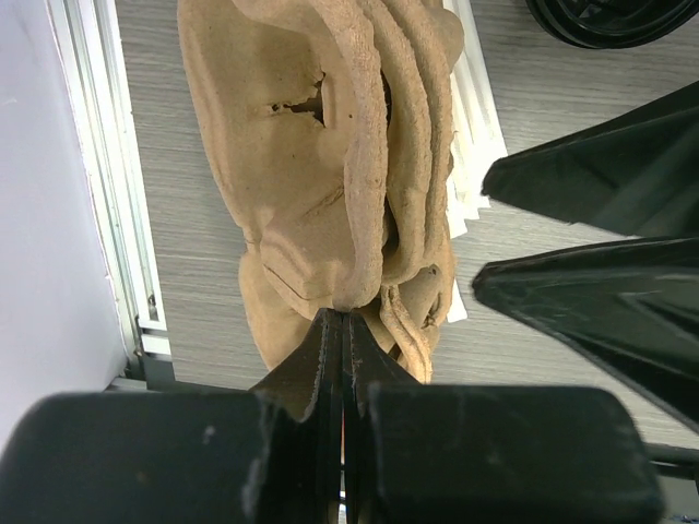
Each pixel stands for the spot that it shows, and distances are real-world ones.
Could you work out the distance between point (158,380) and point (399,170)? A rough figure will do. Approximately 39cm
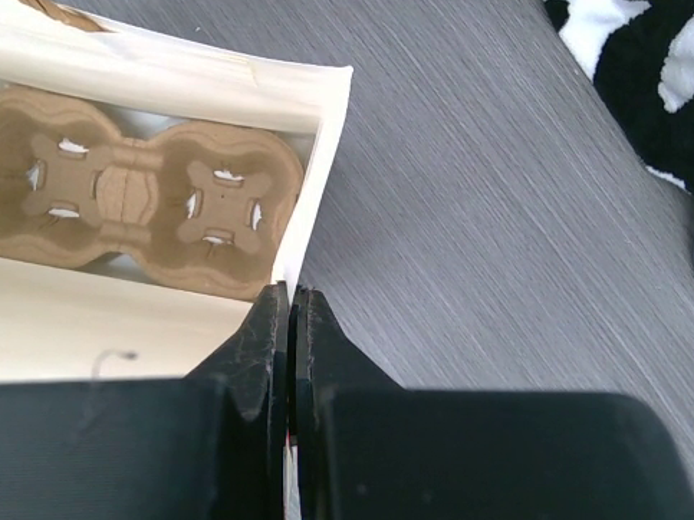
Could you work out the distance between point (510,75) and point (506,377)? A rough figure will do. Approximately 21cm
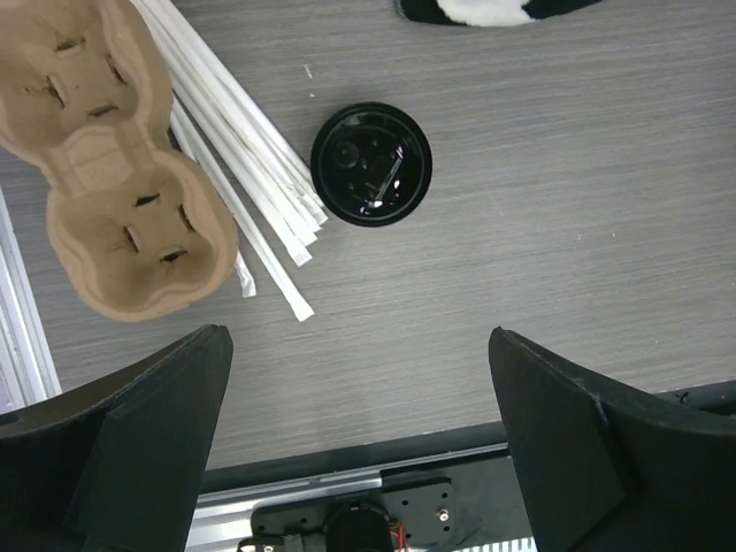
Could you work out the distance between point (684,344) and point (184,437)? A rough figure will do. Approximately 50cm
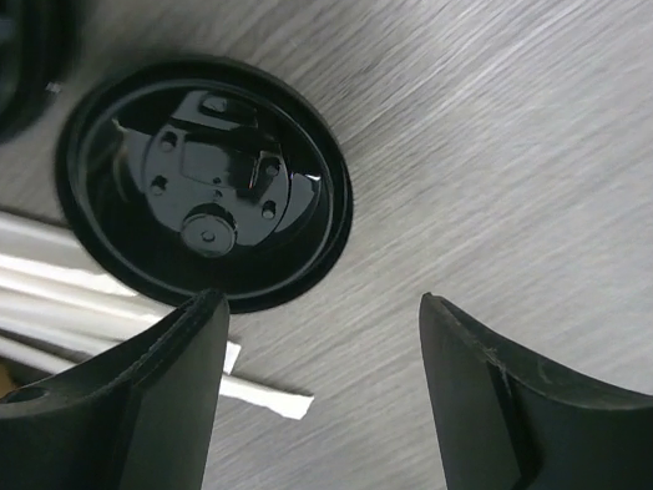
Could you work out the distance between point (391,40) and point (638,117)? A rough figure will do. Approximately 9cm
